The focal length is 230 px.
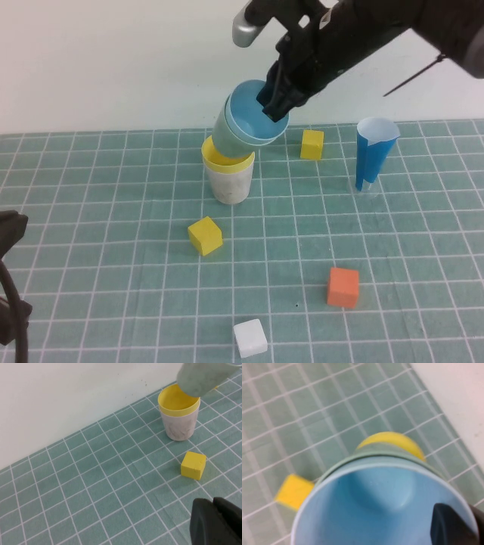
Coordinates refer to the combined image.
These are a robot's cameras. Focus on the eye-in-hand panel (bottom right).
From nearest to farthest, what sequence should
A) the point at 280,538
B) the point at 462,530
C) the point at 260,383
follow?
the point at 462,530 < the point at 280,538 < the point at 260,383

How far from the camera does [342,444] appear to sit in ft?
1.171

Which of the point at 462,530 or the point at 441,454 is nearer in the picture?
the point at 462,530

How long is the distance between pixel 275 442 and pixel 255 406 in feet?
0.231

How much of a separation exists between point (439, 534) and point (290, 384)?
355 millimetres

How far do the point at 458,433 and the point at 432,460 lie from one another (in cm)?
6.8

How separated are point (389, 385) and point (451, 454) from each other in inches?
6.20

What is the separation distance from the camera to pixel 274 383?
380mm

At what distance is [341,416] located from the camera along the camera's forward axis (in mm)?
374

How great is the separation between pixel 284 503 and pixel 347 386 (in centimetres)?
21.8

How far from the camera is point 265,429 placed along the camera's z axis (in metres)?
0.353

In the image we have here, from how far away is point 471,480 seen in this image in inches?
14.32

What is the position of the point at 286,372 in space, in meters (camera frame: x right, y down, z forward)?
(-0.126, -0.142, 0.390)

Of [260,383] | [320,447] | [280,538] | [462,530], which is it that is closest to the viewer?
[462,530]

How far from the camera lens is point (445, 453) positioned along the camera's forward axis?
37.3 centimetres

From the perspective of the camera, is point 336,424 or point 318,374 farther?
point 318,374

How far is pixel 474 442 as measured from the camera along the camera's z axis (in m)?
0.365

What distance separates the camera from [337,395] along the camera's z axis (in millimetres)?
386

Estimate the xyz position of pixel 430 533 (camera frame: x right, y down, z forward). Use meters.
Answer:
(0.037, 0.040, 0.120)

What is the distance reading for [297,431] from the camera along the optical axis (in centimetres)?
35.6

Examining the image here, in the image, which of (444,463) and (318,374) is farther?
(318,374)

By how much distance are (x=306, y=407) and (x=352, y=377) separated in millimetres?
98

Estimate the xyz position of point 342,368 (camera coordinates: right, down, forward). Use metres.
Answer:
(-0.031, -0.155, 0.405)
